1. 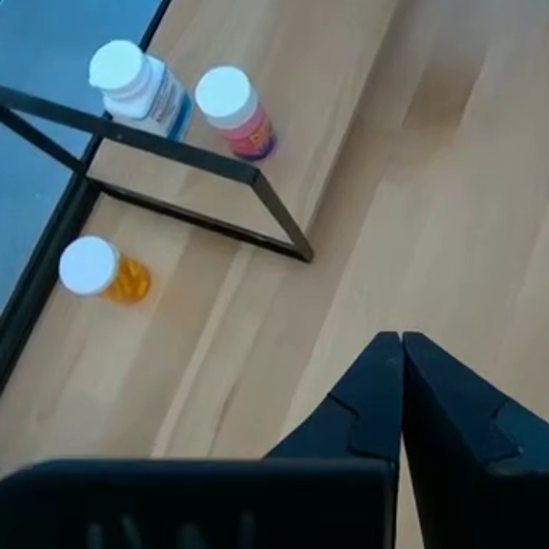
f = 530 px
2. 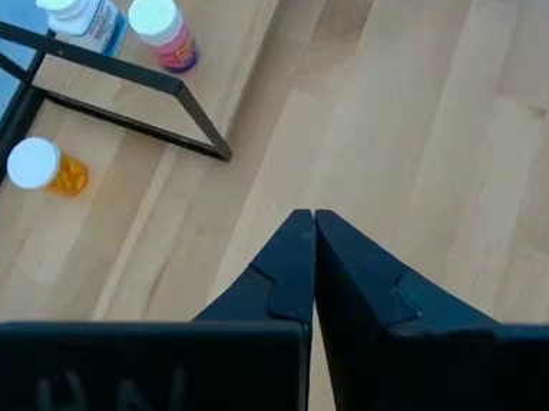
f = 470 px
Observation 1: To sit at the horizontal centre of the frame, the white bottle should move right.
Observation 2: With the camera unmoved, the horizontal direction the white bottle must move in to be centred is right.
